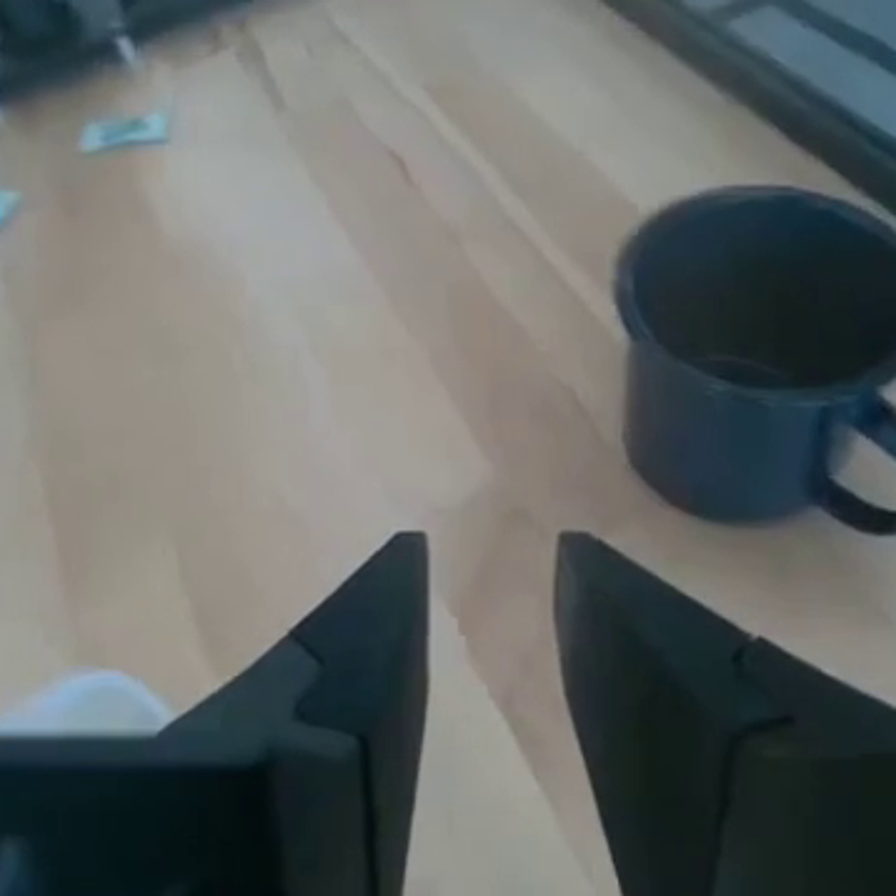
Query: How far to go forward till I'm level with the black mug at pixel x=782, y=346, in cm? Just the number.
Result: 23.5
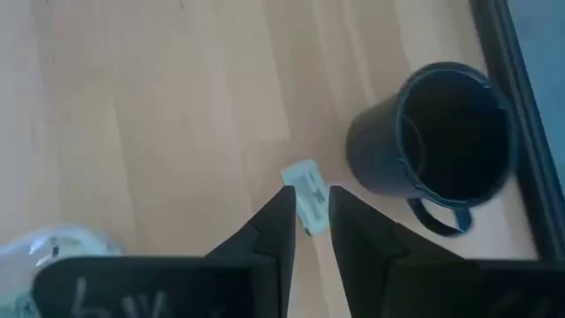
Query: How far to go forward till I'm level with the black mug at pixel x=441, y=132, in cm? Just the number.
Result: 15.2
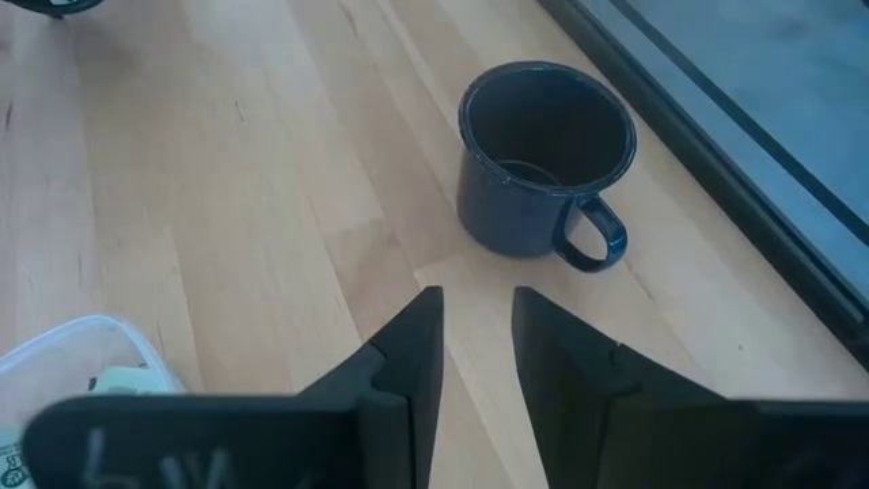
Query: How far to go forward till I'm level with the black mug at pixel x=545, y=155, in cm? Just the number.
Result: 23.0
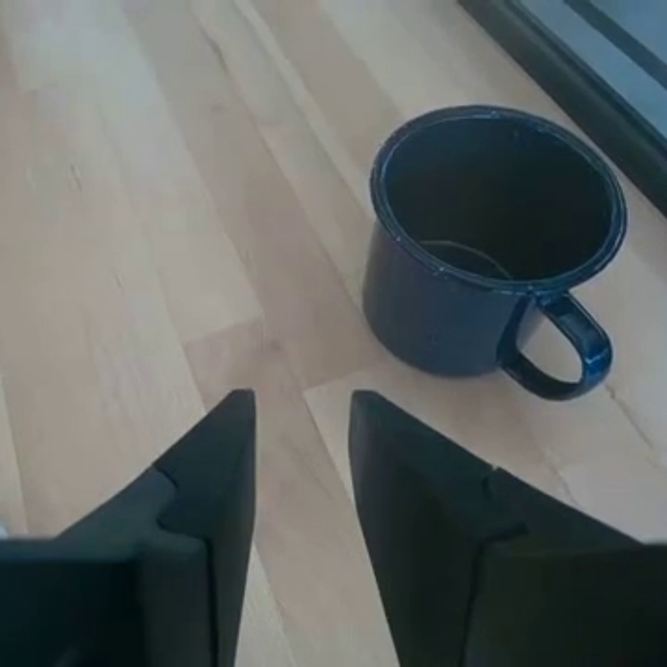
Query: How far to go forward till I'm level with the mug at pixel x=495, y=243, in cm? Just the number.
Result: 21.8
